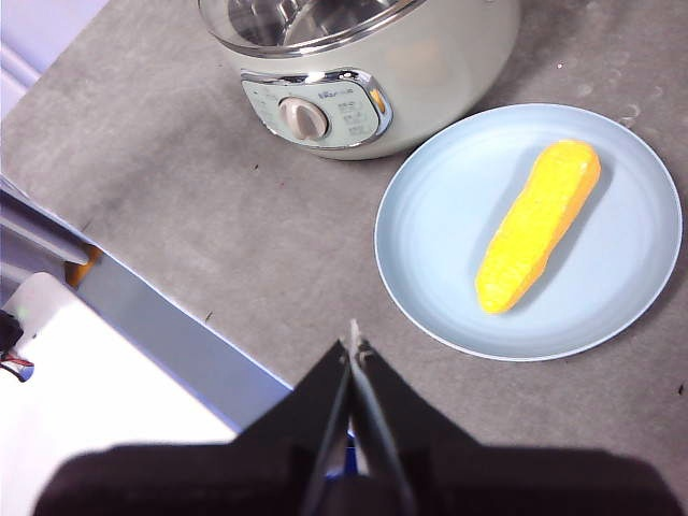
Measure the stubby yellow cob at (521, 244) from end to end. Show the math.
Real size ≈ 13.1 cm
Edges: (484, 308), (583, 142)
Apparent size = √((583 - 484)² + (308 - 142)²) = 193 px
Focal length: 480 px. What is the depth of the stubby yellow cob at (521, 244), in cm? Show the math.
Distance = focal length × real size / apparent size = 480 × 13.1 / 193 = 32.6 cm
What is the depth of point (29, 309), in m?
0.501
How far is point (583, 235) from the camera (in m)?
0.334
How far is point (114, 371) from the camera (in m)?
0.431
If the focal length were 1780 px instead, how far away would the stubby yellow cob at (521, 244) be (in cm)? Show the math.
Distance = focal length × real size / apparent size = 1780 × 13.1 / 193 = 120.8 cm
